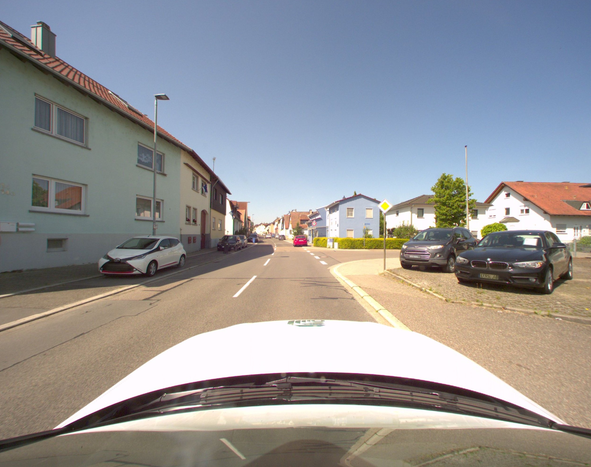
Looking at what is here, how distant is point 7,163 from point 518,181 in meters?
54.2

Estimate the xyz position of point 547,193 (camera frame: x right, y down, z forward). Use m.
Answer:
(37.10, -5.79, 32.37)

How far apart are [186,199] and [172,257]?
28.0 feet

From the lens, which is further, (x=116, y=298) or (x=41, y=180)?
(x=41, y=180)

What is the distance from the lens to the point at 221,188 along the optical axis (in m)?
29.5

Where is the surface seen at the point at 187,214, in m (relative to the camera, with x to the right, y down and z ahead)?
(-8.36, -1.46, 17.99)

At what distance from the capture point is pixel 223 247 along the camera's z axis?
20559mm

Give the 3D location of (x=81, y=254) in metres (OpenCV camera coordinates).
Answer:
(-9.07, 0.86, 10.00)

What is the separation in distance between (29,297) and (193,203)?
45.3ft

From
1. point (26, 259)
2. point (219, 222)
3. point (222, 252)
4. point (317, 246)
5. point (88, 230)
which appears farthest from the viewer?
point (219, 222)

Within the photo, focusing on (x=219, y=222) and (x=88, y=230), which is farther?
(x=219, y=222)

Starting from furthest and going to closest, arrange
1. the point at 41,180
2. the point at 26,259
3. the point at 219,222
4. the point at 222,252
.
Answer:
1. the point at 219,222
2. the point at 222,252
3. the point at 41,180
4. the point at 26,259

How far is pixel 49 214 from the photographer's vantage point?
29.4ft

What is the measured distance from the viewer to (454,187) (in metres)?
14.6

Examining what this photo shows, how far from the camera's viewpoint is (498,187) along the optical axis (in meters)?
36.0

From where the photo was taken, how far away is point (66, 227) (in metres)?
9.45

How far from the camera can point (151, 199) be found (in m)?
13.8

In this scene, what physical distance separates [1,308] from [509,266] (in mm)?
10669

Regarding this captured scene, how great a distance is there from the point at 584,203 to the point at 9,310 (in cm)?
5067

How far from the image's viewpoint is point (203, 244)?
74.7 ft

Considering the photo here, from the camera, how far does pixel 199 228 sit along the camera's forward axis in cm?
2043

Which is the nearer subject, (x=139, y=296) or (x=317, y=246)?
(x=139, y=296)

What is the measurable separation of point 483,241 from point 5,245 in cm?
1509
